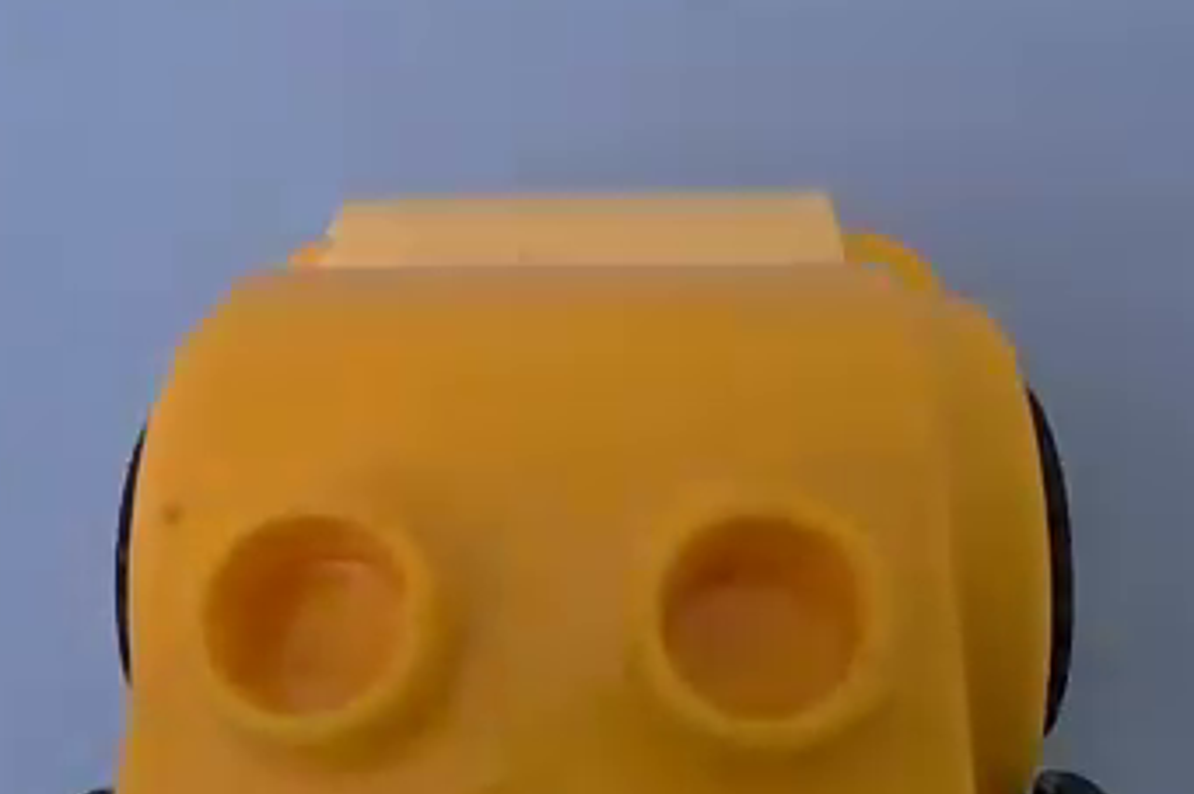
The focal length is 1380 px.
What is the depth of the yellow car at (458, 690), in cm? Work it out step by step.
Physical span ≈ 4.5 cm
Edges: (131, 690), (1041, 690)
Apparent span = 1041 - 131 = 910 px
Distance = focal length * physical span / apparent span = 1380 * 4.5 / 910 = 6.8 cm
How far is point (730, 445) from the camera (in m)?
0.066
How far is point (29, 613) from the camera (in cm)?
12.9
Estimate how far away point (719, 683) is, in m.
0.063
